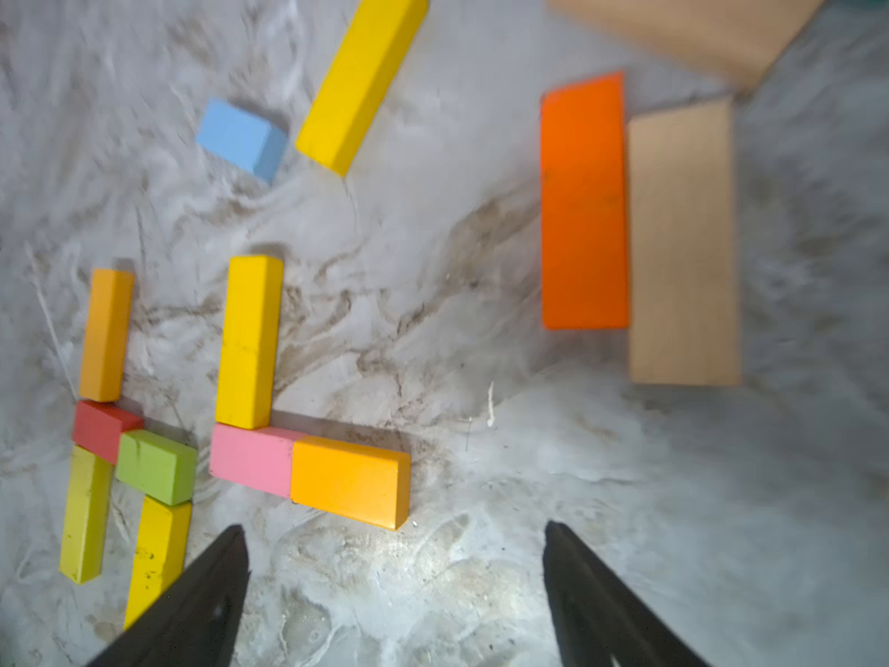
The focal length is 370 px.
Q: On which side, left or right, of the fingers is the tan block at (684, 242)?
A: Aligning the TCP with the tan block at (684, 242) requires a shift to the right.
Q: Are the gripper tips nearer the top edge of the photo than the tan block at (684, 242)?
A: No.
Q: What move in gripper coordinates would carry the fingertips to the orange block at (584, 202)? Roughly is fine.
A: In gripper coordinates, the offset from the fingertips to the orange block at (584, 202) is 7 cm right, 7 cm up and 8 cm forward.
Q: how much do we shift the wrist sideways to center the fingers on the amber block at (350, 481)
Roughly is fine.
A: The off-center distance of the amber block at (350, 481) from the gripper centerline is 2 cm left.
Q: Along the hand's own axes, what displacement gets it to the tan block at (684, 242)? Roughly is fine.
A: The TCP reaches the tan block at (684, 242) after a tool-frame translation of 10 cm right, 6 cm up and 6 cm forward.
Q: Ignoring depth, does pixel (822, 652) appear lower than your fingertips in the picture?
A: Yes.
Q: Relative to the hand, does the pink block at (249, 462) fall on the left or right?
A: Relative to the gripper, the pink block at (249, 462) is on the left.
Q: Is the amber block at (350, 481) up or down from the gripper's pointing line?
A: In the gripper frame, pointing straight at the amber block at (350, 481) requires the gripper to move down.
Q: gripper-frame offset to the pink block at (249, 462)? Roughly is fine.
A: Using the gripper's own axes, the move from the fingertips to the pink block at (249, 462) is 8 cm left, 6 cm down and 9 cm forward.
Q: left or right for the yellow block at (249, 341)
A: In the photo, the yellow block at (249, 341) is found to the left of the gripper.
